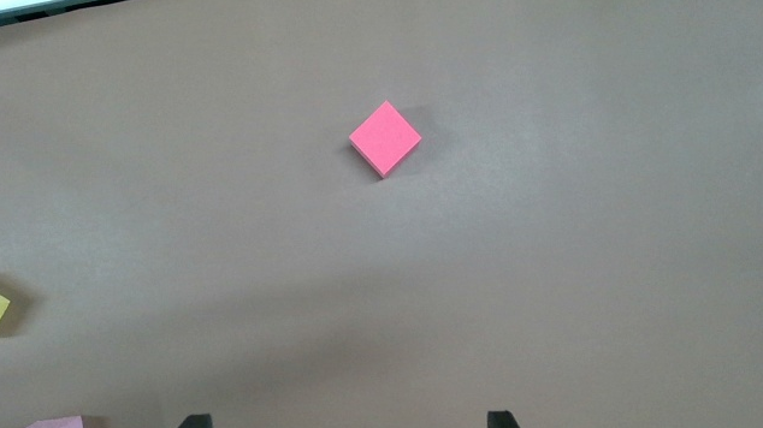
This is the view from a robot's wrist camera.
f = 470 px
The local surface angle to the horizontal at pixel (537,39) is 0 degrees.
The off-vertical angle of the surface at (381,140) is 89 degrees.
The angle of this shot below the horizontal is 88 degrees.
